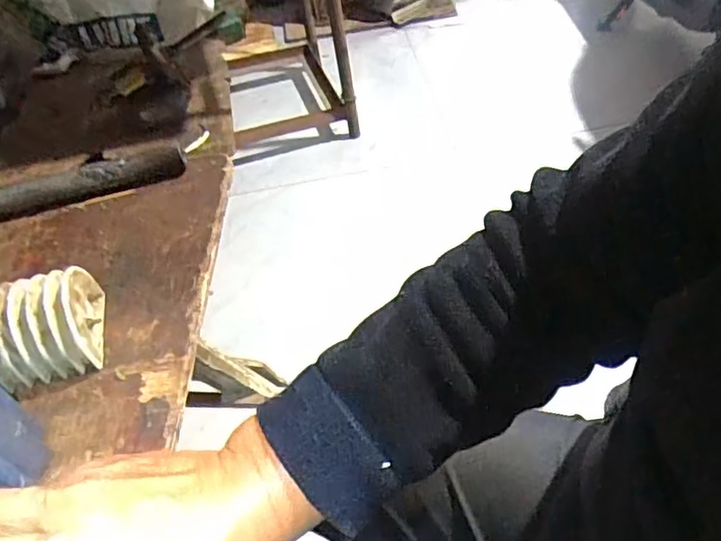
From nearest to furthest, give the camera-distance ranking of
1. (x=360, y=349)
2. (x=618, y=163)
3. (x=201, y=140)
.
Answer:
1. (x=618, y=163)
2. (x=360, y=349)
3. (x=201, y=140)

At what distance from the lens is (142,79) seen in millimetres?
1574

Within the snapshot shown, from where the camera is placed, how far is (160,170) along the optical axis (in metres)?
0.635

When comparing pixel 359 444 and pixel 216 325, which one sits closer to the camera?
pixel 359 444

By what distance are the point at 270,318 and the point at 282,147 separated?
1.927 ft

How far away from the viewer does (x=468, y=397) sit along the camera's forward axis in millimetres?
320

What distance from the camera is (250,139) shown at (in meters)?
1.706

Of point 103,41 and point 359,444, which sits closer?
point 359,444

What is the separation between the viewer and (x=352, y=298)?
1.540 metres

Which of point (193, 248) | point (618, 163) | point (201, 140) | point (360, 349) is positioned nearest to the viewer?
point (618, 163)

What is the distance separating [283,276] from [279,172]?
0.356 m

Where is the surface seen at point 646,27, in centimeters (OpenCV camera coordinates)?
(82.8, -70.3, 167.8)

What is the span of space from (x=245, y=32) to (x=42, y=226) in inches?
74.19

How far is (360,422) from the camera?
12.19 inches

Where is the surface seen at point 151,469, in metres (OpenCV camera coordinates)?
(-0.104, 0.100, 0.308)

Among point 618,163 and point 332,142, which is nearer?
point 618,163

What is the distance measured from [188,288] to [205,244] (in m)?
0.049

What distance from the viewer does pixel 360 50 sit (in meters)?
2.130

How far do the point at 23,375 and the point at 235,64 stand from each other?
1775 millimetres

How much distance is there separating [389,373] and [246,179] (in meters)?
1.395

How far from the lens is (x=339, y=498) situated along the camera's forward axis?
0.998 ft

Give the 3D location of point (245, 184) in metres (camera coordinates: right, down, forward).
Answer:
(-0.303, -0.227, 1.613)

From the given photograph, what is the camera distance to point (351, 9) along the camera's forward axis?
2098 mm
